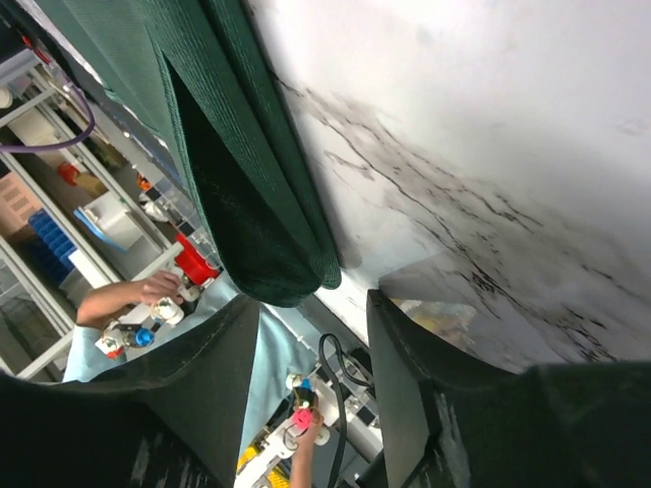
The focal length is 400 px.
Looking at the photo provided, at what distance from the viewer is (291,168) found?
105mm

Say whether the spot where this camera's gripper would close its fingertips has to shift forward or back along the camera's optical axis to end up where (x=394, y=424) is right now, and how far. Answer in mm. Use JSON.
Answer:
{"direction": "back", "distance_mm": 50}

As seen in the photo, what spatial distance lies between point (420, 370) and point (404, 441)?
0.070ft

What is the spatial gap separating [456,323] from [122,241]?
2.451 meters

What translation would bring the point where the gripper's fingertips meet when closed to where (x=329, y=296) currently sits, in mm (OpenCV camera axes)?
(6, 10, 86)

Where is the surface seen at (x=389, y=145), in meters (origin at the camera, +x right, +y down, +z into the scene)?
(0.011, -0.018, 0.073)

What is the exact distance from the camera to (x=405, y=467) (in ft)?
0.280

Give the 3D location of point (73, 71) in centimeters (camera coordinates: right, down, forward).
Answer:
(-27.3, -18.7, 42.4)

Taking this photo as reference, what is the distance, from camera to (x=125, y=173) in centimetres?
243.1

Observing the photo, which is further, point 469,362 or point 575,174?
point 469,362

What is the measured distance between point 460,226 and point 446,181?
11mm

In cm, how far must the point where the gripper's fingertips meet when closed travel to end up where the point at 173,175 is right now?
30.5

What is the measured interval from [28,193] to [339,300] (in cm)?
265.3

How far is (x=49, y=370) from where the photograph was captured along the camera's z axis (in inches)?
75.59

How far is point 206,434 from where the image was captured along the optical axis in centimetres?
8.9

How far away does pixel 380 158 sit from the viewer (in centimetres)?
7.8

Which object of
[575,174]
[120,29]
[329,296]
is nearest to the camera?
[575,174]

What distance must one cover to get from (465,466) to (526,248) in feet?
0.113

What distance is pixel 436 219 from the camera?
79 millimetres

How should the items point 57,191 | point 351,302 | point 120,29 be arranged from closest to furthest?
point 120,29
point 351,302
point 57,191

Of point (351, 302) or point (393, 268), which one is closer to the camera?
point (393, 268)

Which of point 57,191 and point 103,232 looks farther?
point 57,191

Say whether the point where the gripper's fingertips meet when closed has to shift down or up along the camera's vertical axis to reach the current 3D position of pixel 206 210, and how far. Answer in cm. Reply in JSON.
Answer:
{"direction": "up", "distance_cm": 2.9}

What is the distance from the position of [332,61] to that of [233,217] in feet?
0.186

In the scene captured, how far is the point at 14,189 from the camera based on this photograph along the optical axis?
7.313 ft

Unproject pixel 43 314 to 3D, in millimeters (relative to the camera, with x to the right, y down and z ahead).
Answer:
(-1524, 366, 2110)

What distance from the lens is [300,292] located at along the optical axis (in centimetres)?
14.3
